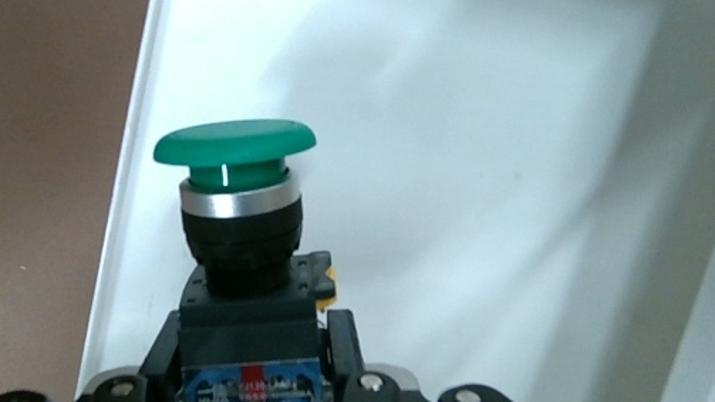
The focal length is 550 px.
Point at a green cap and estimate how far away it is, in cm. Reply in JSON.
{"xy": [230, 155], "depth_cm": 12.2}
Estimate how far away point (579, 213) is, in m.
0.236
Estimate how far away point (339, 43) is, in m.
0.224
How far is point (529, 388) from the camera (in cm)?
24.4
